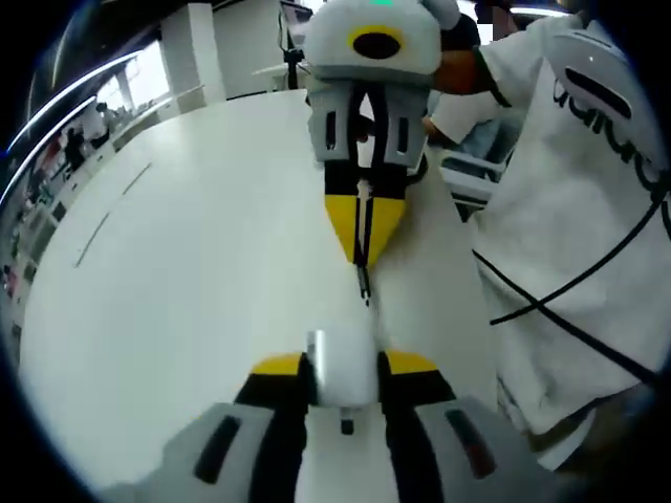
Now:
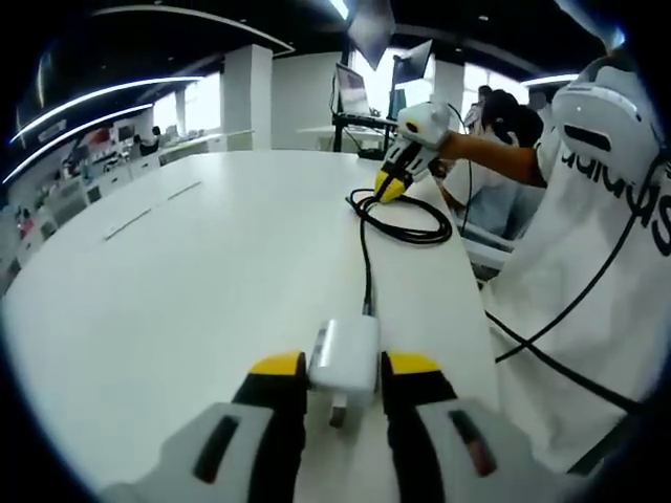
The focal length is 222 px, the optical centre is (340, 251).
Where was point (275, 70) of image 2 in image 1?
[216, 22]
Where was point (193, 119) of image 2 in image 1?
[140, 94]
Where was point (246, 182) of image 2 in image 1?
[199, 147]
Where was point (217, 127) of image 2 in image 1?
[165, 92]
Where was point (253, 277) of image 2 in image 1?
[221, 266]
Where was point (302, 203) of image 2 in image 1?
[260, 158]
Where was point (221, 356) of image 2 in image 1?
[215, 370]
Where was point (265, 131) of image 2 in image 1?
[216, 82]
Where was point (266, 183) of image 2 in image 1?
[220, 143]
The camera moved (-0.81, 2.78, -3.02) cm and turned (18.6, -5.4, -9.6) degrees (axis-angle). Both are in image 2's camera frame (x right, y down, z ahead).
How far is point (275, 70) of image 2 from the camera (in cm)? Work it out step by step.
Match in image 1: (216, 22)
Lens distortion: too large to triangulate
Depth by eye ≈ 386.3 cm
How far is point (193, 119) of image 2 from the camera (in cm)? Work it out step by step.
Match in image 1: (140, 94)
Lens distortion: too large to triangulate
Depth by eye ≈ 404.6 cm
